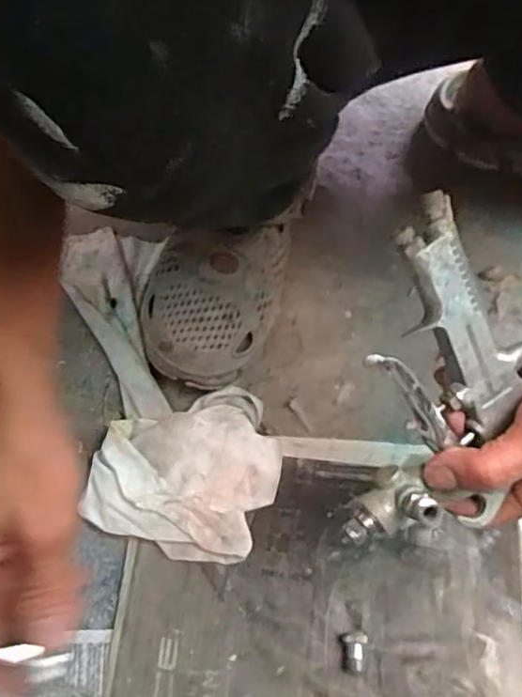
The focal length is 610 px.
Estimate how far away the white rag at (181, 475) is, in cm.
46.5
